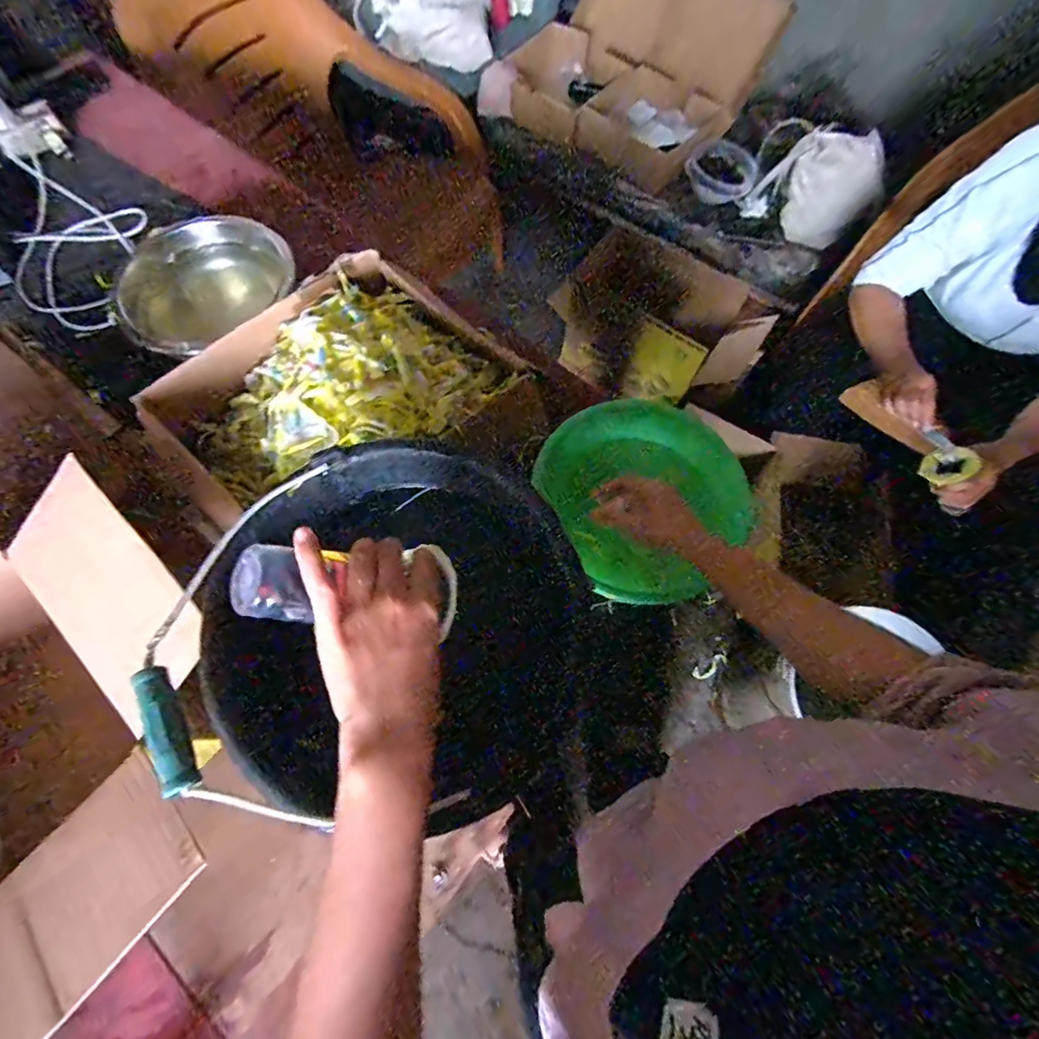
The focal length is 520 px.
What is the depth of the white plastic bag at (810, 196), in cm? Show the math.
Edges: (879, 133), (781, 233)
True span ≈ 32.3 cm
Span in pixels = √((879 − 781)² + (233 − 133)²) = 140 px
Depth = focal length × true span / span in pixels = 520 × 32.3 / 140 = 120.0 cm
